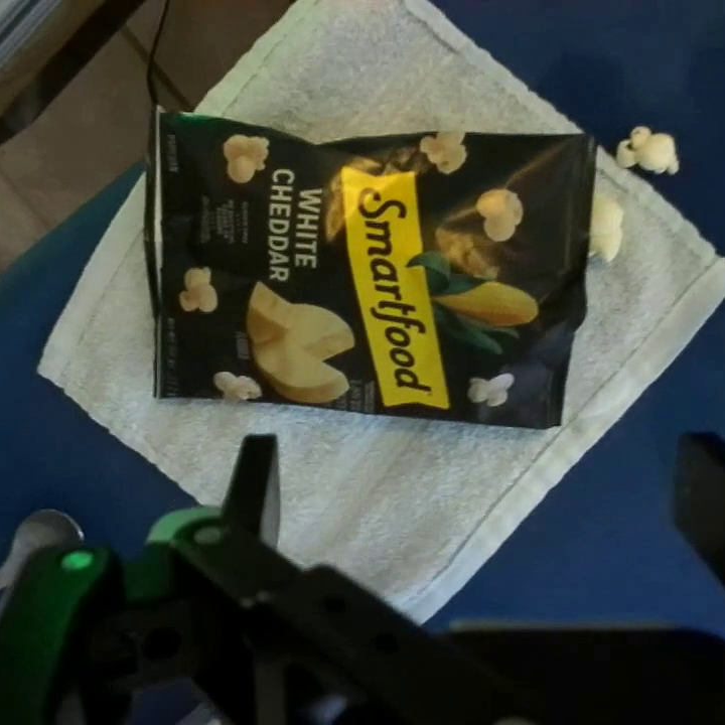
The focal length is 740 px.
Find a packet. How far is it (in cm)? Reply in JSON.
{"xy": [316, 266], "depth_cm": 29.2}
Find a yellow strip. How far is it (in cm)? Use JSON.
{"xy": [395, 287], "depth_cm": 29.0}
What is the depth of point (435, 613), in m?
0.363
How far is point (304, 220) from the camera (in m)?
0.288
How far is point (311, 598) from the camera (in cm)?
9.3
